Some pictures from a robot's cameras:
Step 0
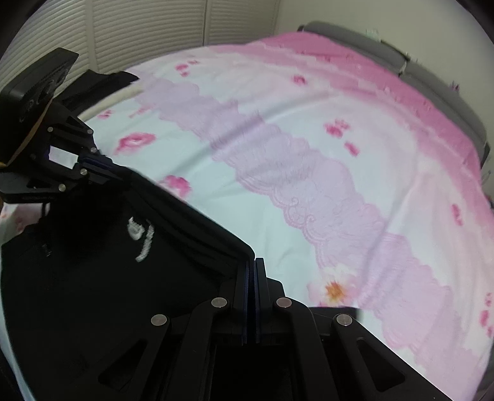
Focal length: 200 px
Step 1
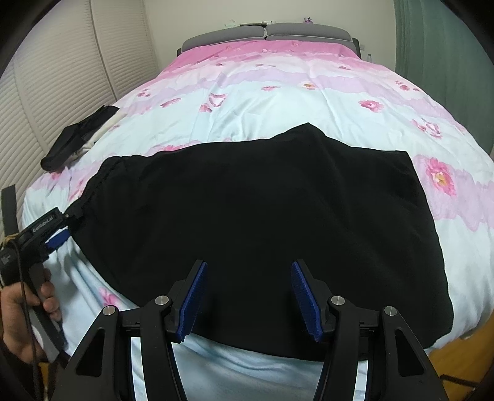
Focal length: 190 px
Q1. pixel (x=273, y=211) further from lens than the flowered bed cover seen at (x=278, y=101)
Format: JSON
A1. {"answer": false}

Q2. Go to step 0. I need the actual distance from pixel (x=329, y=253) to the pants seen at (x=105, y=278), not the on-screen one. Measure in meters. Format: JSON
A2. {"answer_m": 0.255}

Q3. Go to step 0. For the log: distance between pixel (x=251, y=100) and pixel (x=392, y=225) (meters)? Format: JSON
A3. {"answer_m": 0.353}

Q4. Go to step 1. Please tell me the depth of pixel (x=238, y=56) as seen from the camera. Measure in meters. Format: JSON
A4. {"answer_m": 0.898}

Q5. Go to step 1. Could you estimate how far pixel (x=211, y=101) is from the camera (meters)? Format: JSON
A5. {"answer_m": 0.396}

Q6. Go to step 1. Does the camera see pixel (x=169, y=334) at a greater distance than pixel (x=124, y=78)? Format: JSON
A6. {"answer": false}

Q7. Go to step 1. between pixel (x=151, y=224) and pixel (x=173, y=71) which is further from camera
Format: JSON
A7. {"answer": "pixel (x=173, y=71)"}

